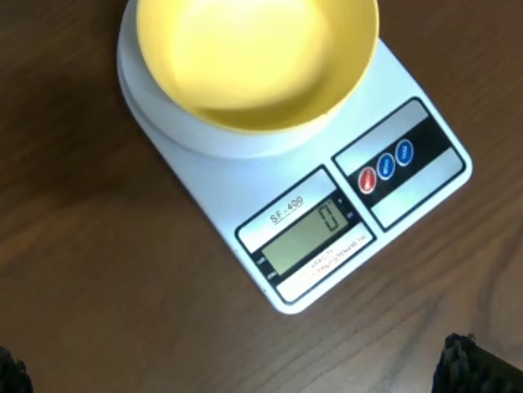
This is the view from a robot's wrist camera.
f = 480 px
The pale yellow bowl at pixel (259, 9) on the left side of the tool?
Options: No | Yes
No
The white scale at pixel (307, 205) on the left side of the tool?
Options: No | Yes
No
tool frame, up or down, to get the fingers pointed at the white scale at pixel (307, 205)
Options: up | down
down
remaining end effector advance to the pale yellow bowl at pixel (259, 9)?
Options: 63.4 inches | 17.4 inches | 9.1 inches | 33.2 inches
9.1 inches
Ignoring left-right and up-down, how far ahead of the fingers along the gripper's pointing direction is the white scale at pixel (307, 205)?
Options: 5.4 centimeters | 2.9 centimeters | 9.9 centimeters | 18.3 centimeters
18.3 centimeters
